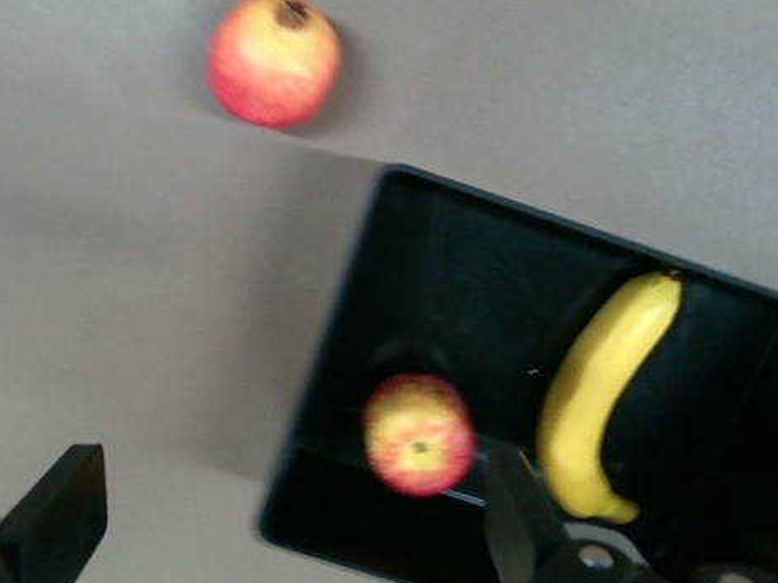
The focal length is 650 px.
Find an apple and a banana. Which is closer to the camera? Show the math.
Apple: pixel (272, 47), depth ≈ 35.2 cm
Banana: pixel (606, 354), depth ≈ 42.0 cm
Compare the depths: 35.2 < 42.0
Closer: apple
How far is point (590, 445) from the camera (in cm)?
43.5
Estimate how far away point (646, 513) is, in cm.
48.6
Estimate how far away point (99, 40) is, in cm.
42.6
